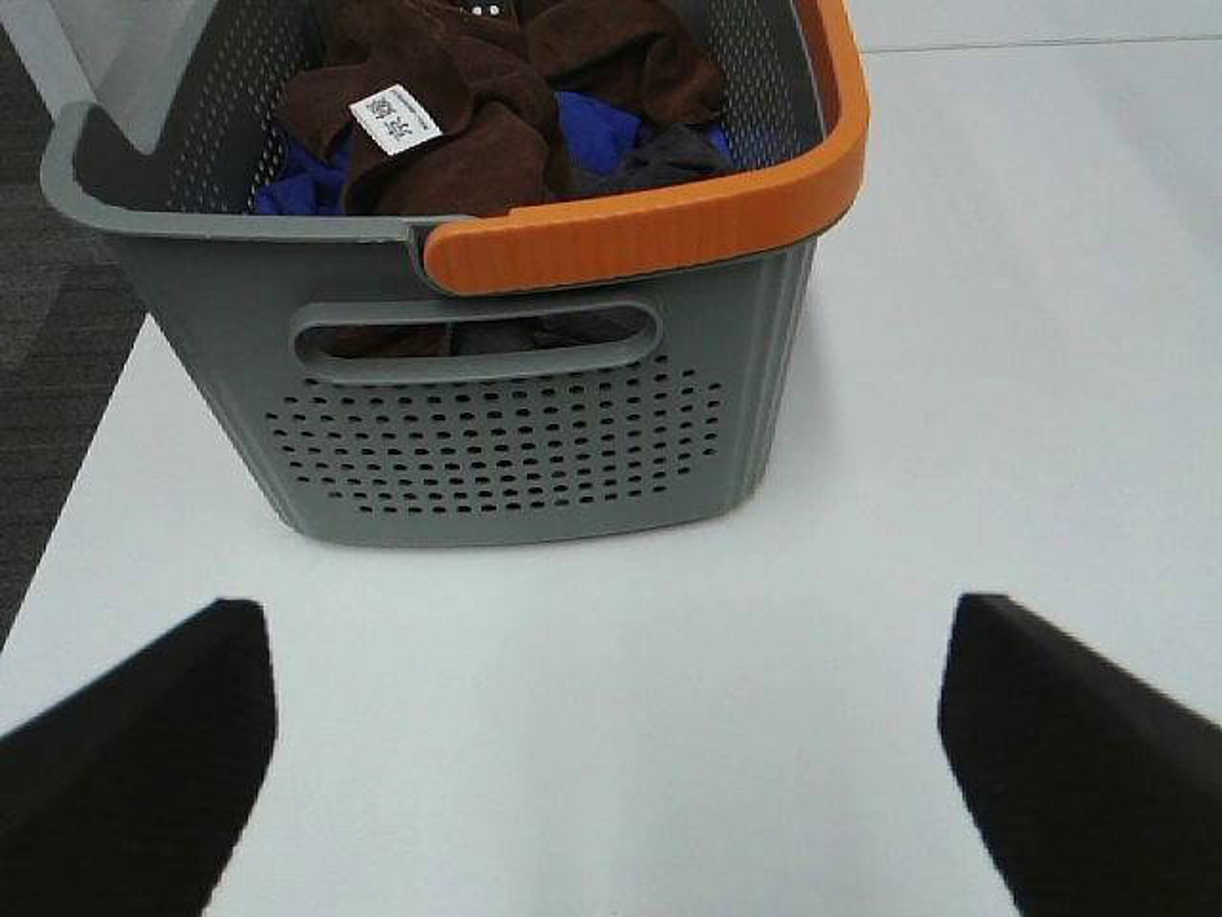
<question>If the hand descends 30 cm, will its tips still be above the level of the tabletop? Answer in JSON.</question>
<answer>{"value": false}</answer>
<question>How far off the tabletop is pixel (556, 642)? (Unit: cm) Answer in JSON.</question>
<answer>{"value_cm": 0.0}</answer>
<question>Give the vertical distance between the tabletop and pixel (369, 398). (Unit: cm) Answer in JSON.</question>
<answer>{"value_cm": 11.4}</answer>
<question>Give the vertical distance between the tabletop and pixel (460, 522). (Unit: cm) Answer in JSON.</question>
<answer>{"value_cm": 2.9}</answer>
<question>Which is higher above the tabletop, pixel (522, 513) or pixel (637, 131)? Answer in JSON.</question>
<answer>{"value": "pixel (637, 131)"}</answer>
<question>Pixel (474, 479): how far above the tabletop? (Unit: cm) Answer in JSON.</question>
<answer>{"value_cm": 6.1}</answer>
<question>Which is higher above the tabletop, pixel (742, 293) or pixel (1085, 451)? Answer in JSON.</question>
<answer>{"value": "pixel (742, 293)"}</answer>
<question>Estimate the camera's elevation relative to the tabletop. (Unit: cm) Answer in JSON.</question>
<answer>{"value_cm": 36.3}</answer>
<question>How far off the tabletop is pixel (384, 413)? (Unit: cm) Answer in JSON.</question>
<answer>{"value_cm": 10.6}</answer>
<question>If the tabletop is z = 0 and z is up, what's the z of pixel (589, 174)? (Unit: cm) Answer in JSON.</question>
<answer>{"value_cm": 7.1}</answer>
